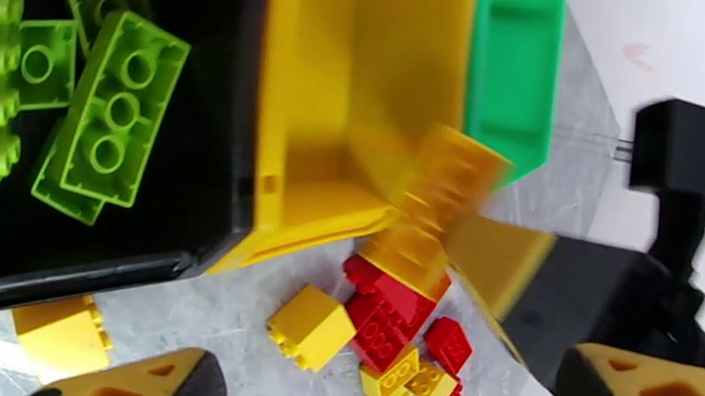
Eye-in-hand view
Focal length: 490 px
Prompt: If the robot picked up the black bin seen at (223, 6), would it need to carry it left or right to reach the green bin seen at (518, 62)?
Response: right

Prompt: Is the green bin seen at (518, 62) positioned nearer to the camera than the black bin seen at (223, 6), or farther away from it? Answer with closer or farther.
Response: farther

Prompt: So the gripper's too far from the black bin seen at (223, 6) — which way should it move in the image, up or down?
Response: up

